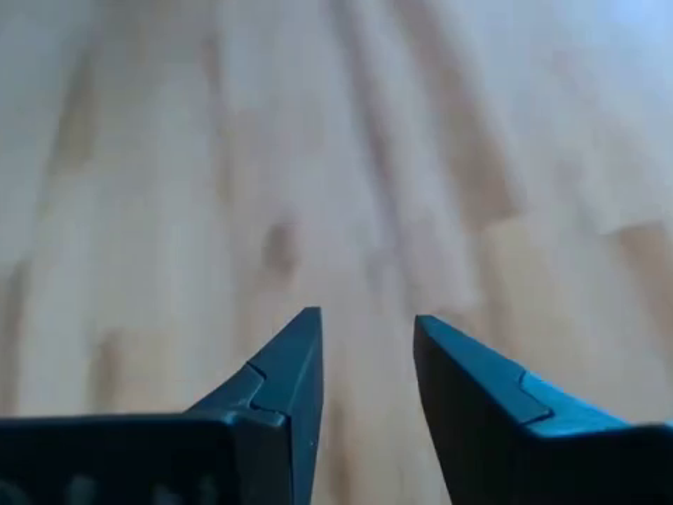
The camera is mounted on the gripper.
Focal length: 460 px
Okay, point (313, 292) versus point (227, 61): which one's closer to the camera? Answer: Should be point (313, 292).
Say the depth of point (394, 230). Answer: 0.280m from the camera.
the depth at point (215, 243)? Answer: About 0.281m from the camera.
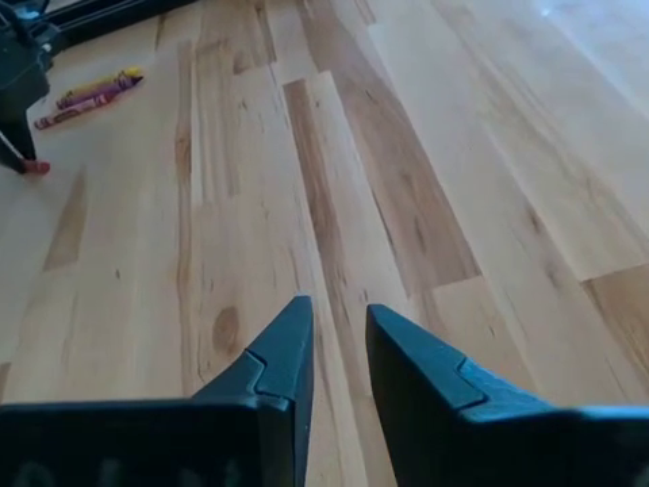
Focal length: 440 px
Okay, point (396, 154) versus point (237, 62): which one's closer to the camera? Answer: Should be point (396, 154).
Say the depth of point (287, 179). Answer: 0.325m from the camera.
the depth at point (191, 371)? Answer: About 0.255m from the camera.
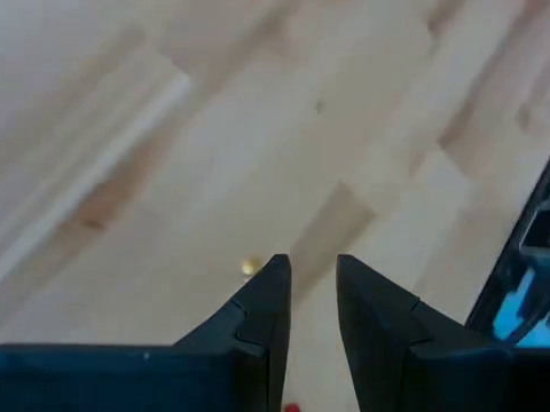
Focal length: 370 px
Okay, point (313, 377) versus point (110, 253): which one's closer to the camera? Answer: Should be point (110, 253).
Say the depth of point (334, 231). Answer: 0.213m from the camera.
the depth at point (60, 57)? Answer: About 0.165m from the camera.
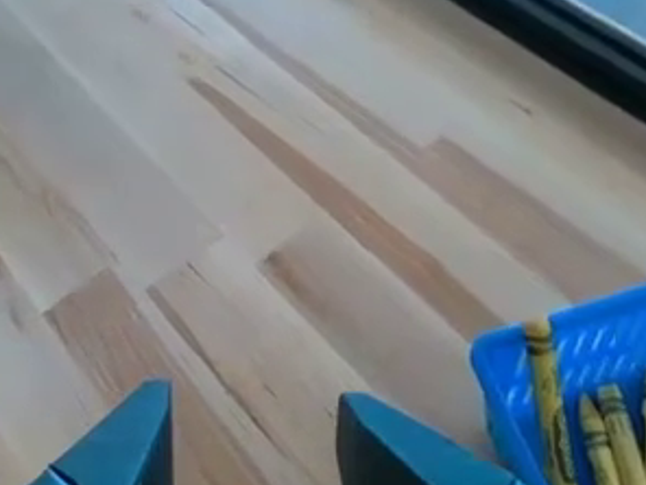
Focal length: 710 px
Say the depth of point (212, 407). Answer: 0.288m from the camera.
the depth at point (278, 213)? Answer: About 0.340m from the camera.
